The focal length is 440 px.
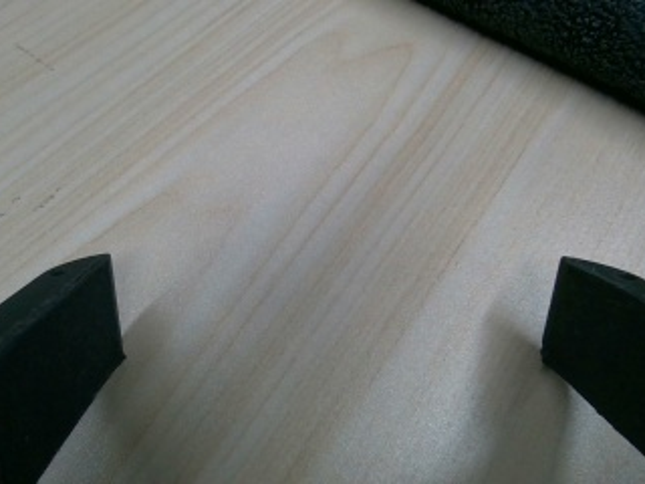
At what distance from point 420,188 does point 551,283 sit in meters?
0.039

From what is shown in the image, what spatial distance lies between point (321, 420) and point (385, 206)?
0.055 meters

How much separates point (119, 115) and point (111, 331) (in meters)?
0.073

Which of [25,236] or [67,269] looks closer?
[67,269]

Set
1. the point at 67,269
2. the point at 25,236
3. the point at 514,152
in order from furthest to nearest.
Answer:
the point at 514,152 → the point at 25,236 → the point at 67,269

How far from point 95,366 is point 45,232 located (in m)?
0.050

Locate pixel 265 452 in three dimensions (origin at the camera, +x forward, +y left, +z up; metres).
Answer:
(0.088, 0.012, -0.043)

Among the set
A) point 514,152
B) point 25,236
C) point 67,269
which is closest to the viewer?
point 67,269

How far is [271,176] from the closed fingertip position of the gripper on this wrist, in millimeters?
30

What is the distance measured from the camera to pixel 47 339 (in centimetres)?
6.2

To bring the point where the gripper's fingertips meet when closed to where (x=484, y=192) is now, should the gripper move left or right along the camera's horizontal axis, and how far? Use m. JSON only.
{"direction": "right", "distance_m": 0.042}

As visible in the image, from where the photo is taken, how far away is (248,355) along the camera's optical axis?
9.7cm

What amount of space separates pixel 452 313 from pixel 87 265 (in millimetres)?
79

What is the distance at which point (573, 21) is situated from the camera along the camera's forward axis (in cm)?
13.1

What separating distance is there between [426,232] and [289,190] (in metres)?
0.037

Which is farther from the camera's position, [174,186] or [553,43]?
[553,43]

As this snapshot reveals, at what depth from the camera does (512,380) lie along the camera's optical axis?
0.099 m

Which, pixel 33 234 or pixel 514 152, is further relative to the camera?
pixel 514 152

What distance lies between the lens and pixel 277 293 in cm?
10.4

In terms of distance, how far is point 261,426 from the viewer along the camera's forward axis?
90 millimetres

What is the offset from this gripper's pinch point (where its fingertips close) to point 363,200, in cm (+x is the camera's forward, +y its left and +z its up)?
(0.3, -0.9, 1.8)

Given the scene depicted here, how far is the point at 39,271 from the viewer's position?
0.102m

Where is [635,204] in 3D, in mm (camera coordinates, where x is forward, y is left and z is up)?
(121, -83, 10)

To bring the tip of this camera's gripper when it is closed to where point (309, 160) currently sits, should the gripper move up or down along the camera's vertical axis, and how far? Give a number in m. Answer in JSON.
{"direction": "up", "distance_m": 0.030}

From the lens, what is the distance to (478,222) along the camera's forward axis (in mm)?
116

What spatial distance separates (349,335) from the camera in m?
0.100

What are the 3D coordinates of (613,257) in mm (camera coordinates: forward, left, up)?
(114, -73, -4)
